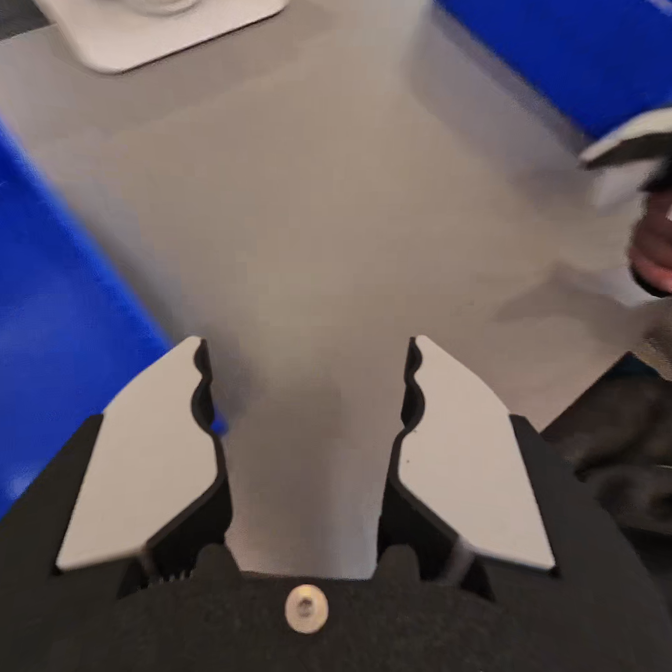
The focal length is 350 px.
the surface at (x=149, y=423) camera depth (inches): 3
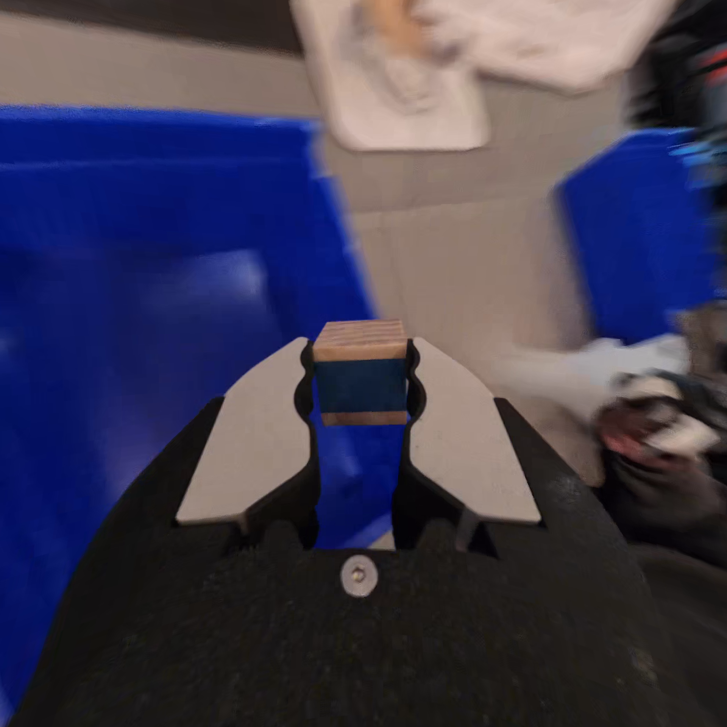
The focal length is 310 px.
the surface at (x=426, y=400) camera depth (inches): 4
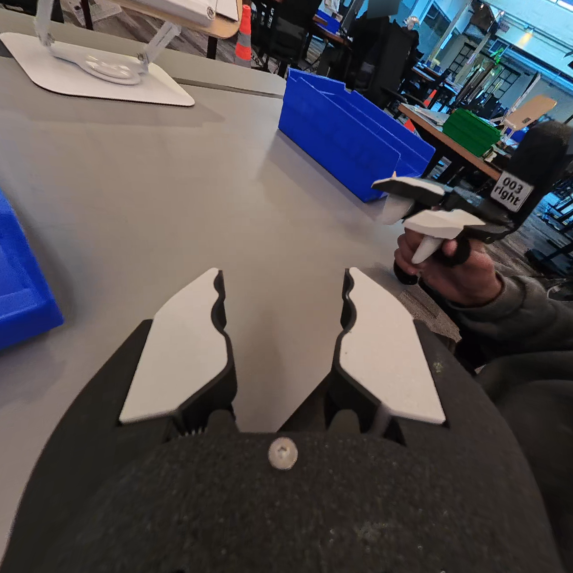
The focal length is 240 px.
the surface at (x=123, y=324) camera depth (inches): 7
